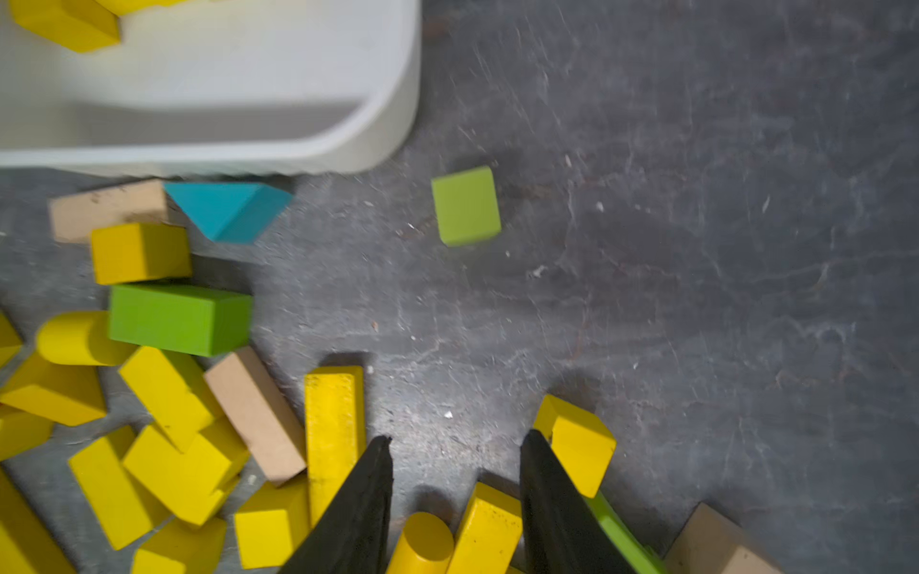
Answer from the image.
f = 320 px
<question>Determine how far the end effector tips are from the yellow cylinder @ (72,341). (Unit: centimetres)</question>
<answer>22.6 cm</answer>
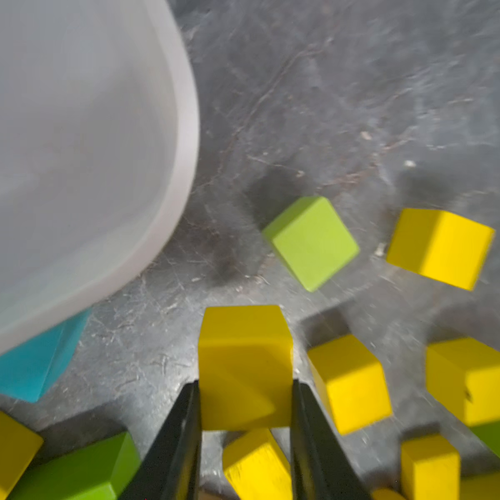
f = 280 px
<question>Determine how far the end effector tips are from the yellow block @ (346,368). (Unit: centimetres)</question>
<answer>6.9 cm</answer>
